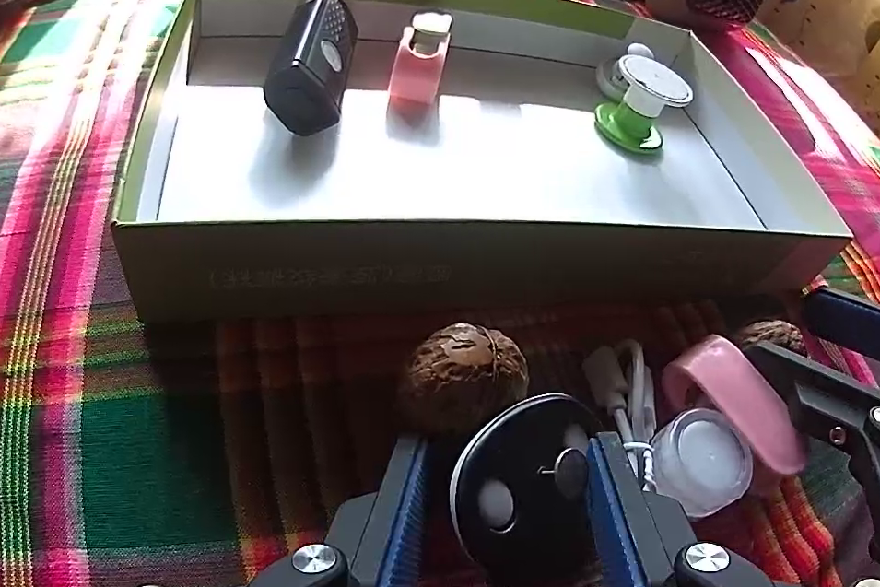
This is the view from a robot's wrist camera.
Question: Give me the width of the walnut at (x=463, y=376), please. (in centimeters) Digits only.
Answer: 2.8

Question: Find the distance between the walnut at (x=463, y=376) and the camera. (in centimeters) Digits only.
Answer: 11.5

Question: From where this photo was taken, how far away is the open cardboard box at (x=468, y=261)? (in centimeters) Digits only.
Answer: 14.0

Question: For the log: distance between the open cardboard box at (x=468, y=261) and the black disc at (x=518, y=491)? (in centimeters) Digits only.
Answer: 5.8

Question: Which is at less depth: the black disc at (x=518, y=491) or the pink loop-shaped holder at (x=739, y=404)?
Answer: black disc

